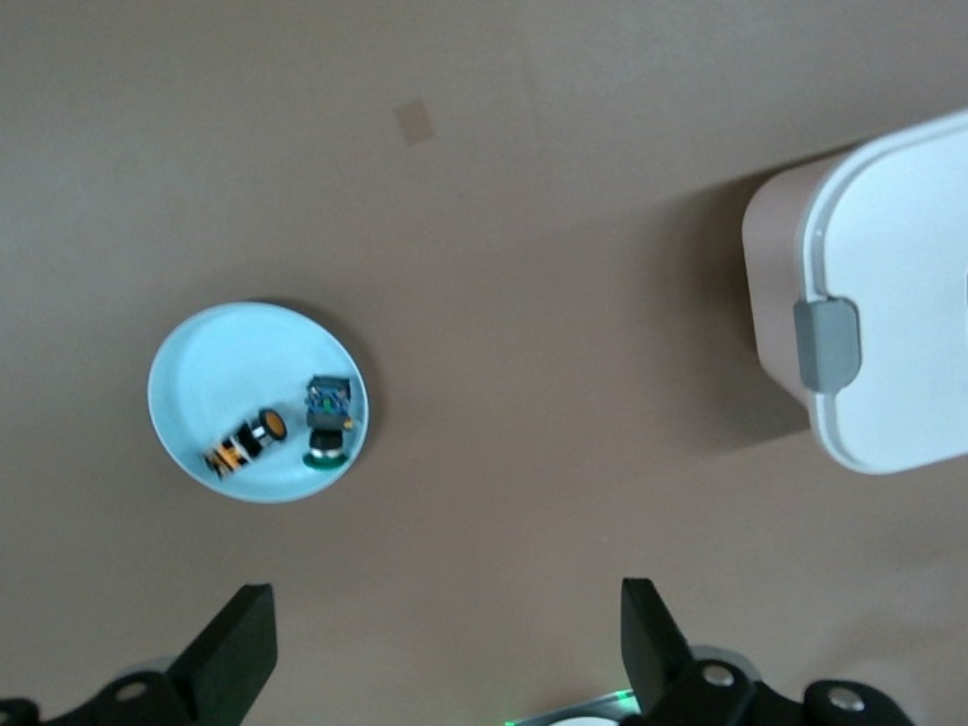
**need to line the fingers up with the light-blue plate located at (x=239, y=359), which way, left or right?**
left

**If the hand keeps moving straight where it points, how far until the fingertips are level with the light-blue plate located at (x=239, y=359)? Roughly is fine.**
35 centimeters

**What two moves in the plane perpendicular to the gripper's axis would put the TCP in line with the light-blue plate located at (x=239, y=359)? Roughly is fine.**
left 21 centimeters / up 4 centimeters

